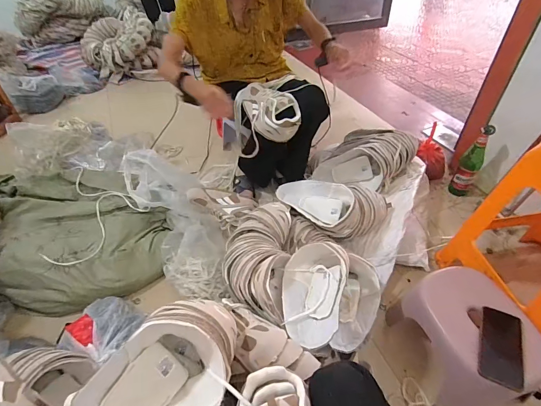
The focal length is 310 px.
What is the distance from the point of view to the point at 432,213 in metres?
1.176

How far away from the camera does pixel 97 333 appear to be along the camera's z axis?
0.844m

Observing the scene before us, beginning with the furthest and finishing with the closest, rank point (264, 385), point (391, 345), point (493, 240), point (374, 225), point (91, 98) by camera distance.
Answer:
point (91, 98), point (493, 240), point (374, 225), point (391, 345), point (264, 385)

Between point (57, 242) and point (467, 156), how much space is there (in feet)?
4.849

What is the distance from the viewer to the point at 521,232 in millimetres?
1116

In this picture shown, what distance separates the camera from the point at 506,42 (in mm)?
1026

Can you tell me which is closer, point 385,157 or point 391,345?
point 391,345

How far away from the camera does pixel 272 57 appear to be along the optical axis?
1198mm

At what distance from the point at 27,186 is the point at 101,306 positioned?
0.613 m

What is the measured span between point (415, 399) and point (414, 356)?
9.8 cm

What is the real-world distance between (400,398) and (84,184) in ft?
4.153

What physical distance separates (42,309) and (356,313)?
90.1cm

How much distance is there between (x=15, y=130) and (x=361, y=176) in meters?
1.379

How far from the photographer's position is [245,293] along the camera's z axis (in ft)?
2.391

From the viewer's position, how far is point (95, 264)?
1.003 m

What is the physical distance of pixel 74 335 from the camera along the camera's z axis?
2.797 ft

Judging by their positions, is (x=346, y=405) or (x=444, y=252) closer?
(x=346, y=405)

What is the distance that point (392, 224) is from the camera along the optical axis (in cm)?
101.5

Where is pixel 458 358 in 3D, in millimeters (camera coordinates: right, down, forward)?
(400, 330, 665)

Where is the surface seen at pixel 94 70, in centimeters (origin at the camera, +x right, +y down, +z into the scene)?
(-130.4, -98.1, 232.1)

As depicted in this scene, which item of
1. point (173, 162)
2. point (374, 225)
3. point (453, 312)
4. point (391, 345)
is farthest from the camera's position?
point (173, 162)

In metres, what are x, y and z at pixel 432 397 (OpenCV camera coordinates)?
(0.394, 0.475, 0.764)
